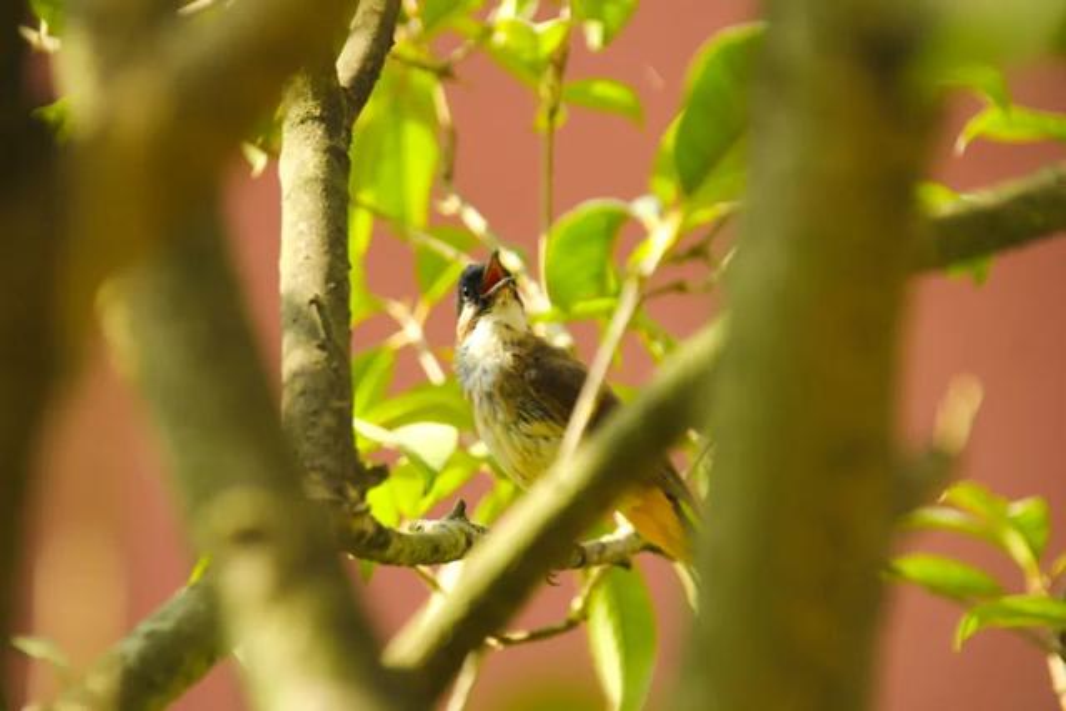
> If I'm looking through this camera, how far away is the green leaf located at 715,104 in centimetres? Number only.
98.6
